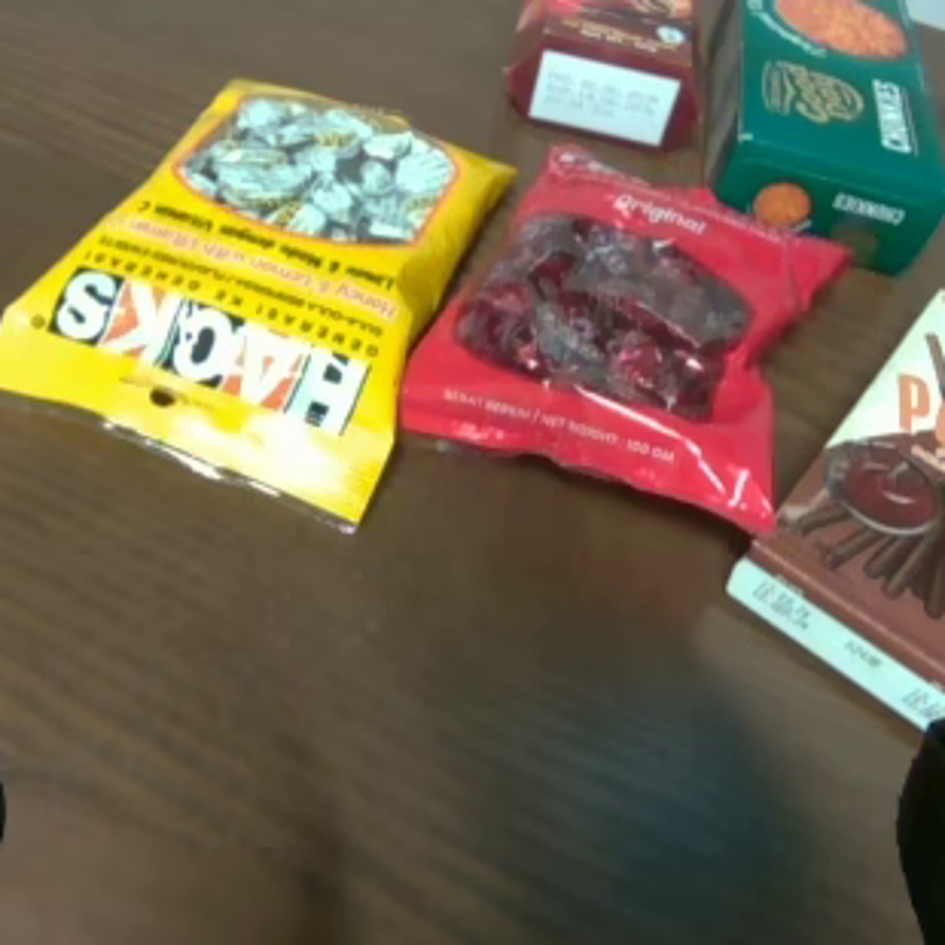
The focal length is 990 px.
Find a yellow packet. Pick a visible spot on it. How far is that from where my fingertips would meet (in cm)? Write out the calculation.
Where the fingertips would meet: pixel (433, 771), depth ~ 9.5 cm
Yellow packet: pixel (230, 312), depth ~ 27.4 cm
Forward = object depth - fingertip depth = 27.4 - 9.5 = 17.9 cm
Right of the fingertips ~ -5.8 cm
Down from the fingertips ~ -6.4 cm
Total distance = sqrt(forward**2 + right**2 + down**2) = sqrt(17.9**2 + (-5.8)**2 + (-6.4)**2) = 19.9 cm
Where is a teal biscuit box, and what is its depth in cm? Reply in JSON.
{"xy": [824, 141], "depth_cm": 34.9}
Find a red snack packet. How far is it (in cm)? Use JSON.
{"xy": [589, 361], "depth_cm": 27.5}
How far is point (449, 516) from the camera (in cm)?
26.9
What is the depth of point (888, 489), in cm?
26.4
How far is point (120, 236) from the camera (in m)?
0.29
